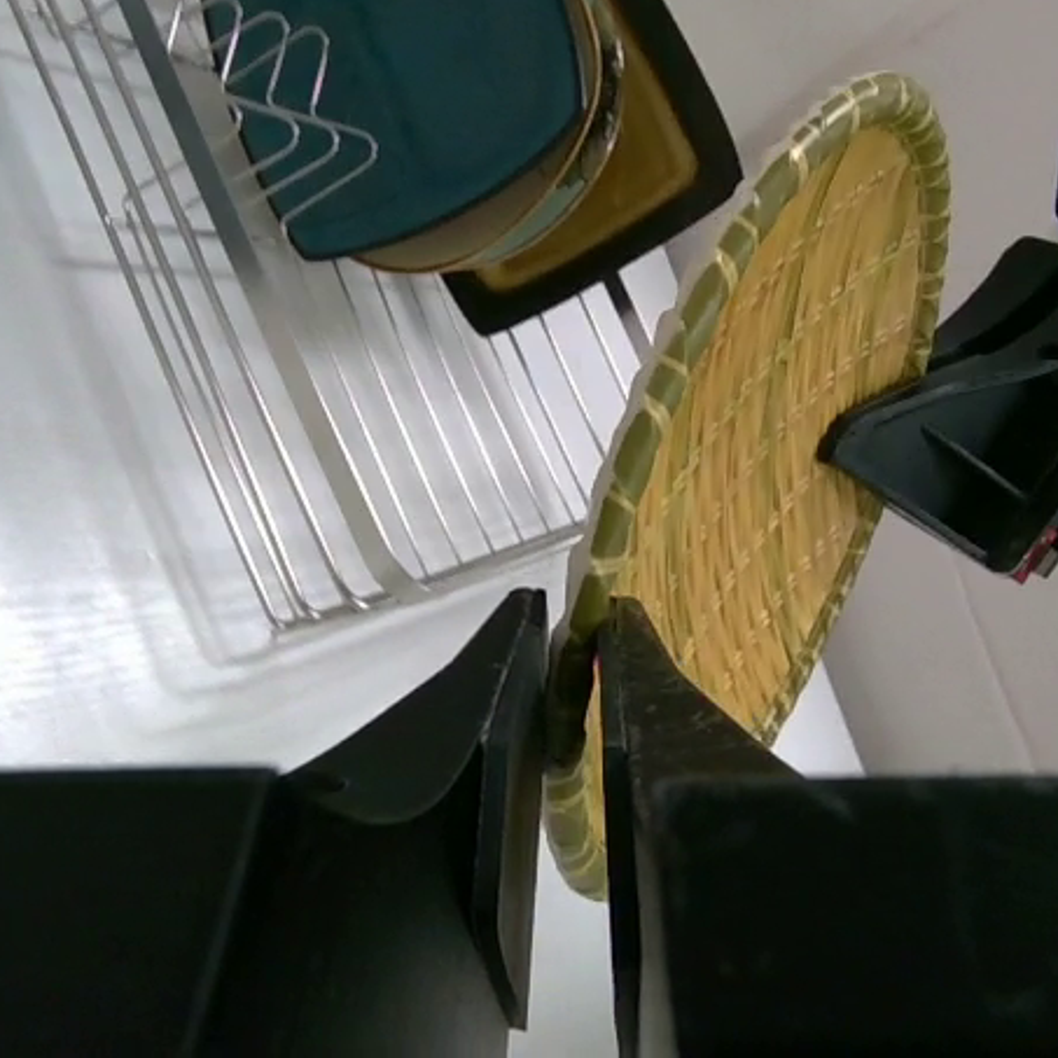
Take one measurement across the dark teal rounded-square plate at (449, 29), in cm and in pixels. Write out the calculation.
Physical span ≈ 17.7 cm
Opposite edges: (246, 114), (567, 16)
Span in pixels = √((567 − 246)² + (114 − 16)²) = 336 px
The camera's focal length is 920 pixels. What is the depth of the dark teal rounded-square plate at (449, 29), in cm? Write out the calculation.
Distance from the camera = focal length × physical span ÷ span in pixels = 920 × 17.7 ÷ 336 = 48.5 cm
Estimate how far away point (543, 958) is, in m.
0.45
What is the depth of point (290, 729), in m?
0.40
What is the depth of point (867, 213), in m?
0.21
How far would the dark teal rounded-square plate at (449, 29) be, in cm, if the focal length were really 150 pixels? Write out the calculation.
Distance from the camera = focal length × physical span ÷ span in pixels = 150 × 17.7 ÷ 336 = 7.9 cm
